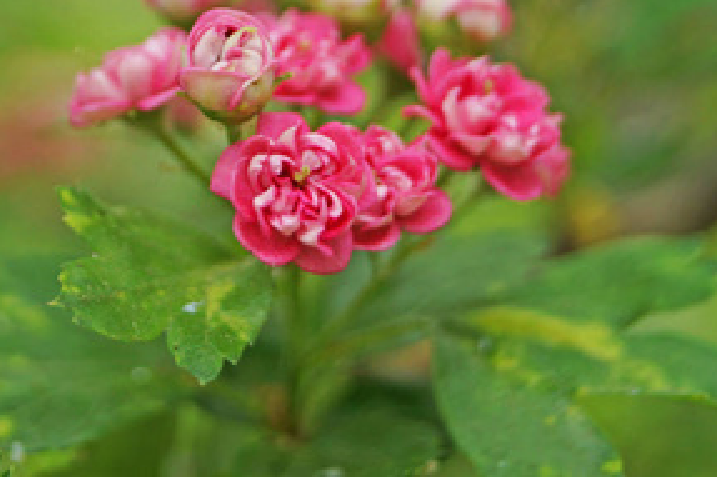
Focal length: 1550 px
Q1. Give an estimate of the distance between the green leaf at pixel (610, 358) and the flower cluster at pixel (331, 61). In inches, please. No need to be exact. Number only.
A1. 2

